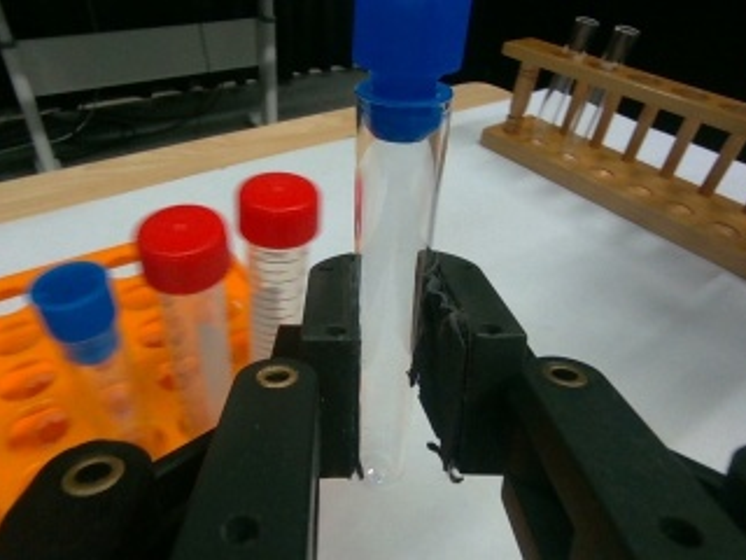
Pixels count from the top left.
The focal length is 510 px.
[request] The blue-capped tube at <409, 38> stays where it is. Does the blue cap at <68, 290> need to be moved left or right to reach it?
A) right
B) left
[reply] A
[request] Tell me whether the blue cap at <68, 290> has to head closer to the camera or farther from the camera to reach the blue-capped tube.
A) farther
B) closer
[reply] B
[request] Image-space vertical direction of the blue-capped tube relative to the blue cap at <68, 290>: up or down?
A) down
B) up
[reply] B
